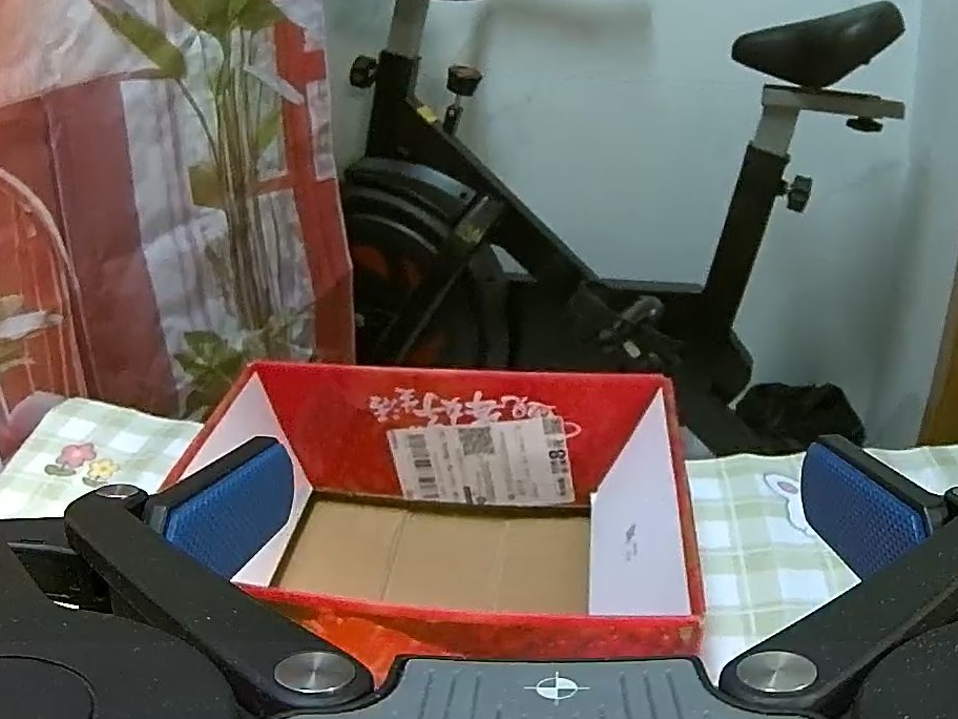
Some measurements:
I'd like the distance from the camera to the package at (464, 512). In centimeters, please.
58 centimeters

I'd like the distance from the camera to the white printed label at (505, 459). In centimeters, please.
56 centimeters

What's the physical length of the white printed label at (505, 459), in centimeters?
13 centimeters

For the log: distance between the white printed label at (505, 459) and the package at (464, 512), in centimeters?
6 centimeters

